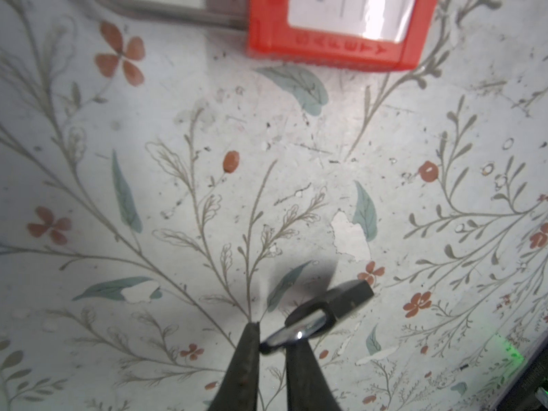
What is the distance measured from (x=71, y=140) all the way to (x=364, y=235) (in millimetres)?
118

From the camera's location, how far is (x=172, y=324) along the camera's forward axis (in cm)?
11.4

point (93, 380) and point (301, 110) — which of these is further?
point (93, 380)

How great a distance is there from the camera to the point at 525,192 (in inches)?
4.56

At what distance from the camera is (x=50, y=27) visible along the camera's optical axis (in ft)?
0.197

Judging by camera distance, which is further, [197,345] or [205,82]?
[197,345]

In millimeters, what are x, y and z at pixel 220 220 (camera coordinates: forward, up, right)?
(93, -6, -22)

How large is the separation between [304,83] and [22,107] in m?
0.085

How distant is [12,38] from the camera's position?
0.060m

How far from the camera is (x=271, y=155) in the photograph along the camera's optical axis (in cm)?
8.5

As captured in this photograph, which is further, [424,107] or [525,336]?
[525,336]

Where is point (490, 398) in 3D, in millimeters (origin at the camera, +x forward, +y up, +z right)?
(225, -173, 209)

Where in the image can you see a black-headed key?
(344, 297)

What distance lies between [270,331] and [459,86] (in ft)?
0.445

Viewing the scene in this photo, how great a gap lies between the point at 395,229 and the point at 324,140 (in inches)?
2.27

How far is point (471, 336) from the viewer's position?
16.9 centimetres

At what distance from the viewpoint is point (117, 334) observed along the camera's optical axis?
11.1cm

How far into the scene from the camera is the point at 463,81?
0.086 meters
